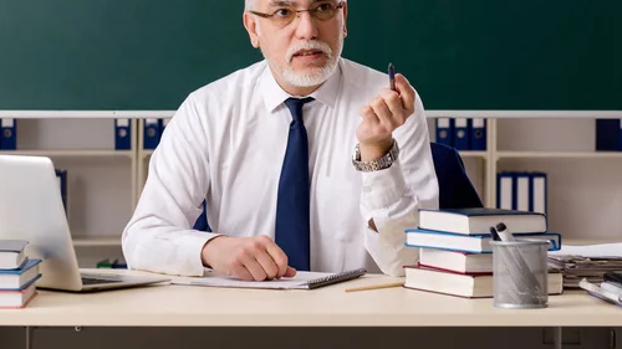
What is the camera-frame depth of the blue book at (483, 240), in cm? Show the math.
Edges: (406, 239), (561, 245)
Physical span parallel to the image plane ~ 25.8 cm
Apparent span = sqrt((561 - 406)**2 + (245 - 239)**2) = 155 px
Focal length ~ 1010 px
Distance = focal length * physical span / apparent span = 1010 * 25.8 / 155 = 168.1 cm
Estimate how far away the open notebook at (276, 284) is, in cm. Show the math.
Edges: (172, 284), (359, 277)
Physical span parallel to the image plane ~ 33.2 cm
Apparent span = sqrt((359 - 172)**2 + (284 - 277)**2) = 187 px
Distance = focal length * physical span / apparent span = 1010 * 33.2 / 187 = 179.3 cm
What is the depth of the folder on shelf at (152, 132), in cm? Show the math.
Edges: (153, 118), (152, 150)
Physical span parallel to the image plane ~ 16.8 cm
Apparent span = sqrt((153 - 152)**2 + (150 - 118)**2) = 32 px
Distance = focal length * physical span / apparent span = 1010 * 16.8 / 32 = 530.2 cm
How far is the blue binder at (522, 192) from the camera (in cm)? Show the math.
Edges: (524, 172), (522, 211)
Physical span parallel to the image plane ~ 20.6 cm
Apparent span = sqrt((524 - 522)**2 + (211 - 172)**2) = 39 px
Distance = focal length * physical span / apparent span = 1010 * 20.6 / 39 = 533.5 cm
